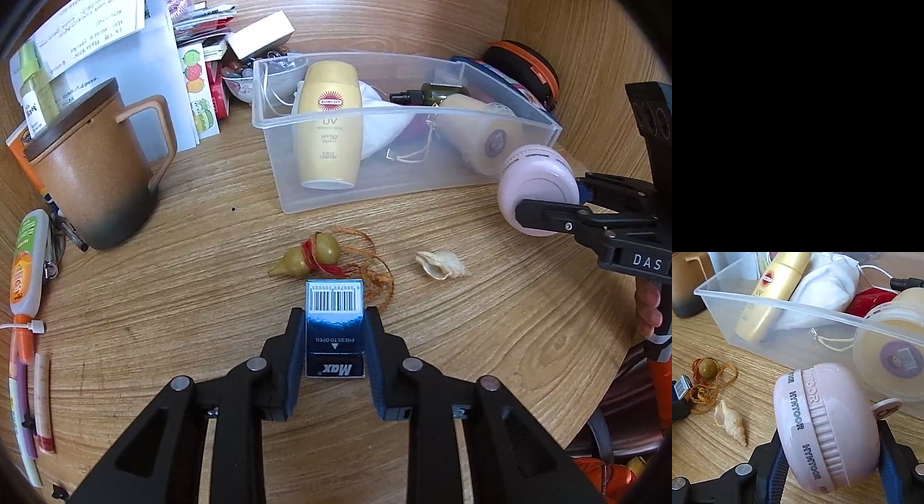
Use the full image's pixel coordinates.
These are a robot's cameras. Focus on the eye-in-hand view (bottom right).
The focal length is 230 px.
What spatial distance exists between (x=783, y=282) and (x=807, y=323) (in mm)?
85

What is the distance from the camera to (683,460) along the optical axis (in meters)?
0.166

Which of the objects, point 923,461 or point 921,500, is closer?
point 921,500

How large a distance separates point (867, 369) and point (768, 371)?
100 millimetres

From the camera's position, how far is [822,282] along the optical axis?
197 millimetres

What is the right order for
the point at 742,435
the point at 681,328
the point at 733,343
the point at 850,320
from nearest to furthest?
the point at 850,320, the point at 742,435, the point at 733,343, the point at 681,328

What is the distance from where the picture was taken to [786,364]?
0.661 feet

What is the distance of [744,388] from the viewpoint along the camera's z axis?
0.655ft

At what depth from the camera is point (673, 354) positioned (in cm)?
26.7

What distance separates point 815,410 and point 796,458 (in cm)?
2.0

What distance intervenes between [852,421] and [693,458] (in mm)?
145

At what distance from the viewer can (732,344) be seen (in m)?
0.243

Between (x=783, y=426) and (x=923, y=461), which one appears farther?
(x=923, y=461)

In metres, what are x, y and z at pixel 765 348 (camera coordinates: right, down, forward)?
(-0.030, -0.026, 0.201)

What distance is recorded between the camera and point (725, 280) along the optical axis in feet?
0.698

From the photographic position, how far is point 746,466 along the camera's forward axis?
8.3 centimetres

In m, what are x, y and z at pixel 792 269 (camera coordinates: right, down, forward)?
(-0.008, -0.098, 0.190)

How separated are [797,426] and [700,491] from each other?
0.047m

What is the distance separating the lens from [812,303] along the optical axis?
197mm

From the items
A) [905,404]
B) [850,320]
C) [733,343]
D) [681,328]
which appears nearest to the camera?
[850,320]

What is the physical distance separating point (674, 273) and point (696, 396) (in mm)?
184

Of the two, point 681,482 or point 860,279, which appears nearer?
point 681,482

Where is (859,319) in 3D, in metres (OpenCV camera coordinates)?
(0.030, -0.029, 0.107)
